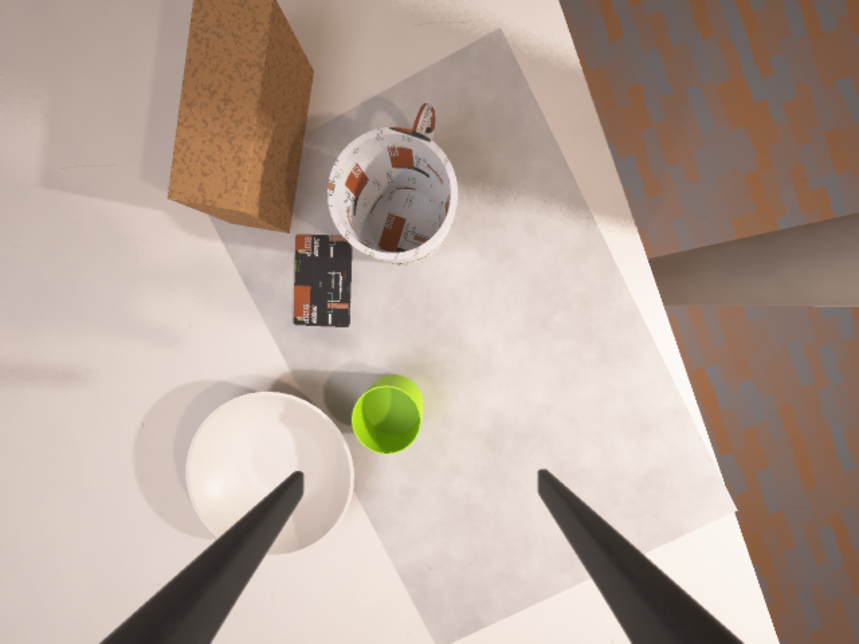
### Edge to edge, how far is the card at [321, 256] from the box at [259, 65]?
About 6 mm.

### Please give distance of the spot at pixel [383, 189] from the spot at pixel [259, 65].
About 120 mm.

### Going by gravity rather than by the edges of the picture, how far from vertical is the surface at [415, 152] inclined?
About 2°.

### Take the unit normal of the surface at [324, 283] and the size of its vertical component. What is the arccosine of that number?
About 0°.

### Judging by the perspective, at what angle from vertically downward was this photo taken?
About 3°.

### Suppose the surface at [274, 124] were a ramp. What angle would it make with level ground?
About 90°.

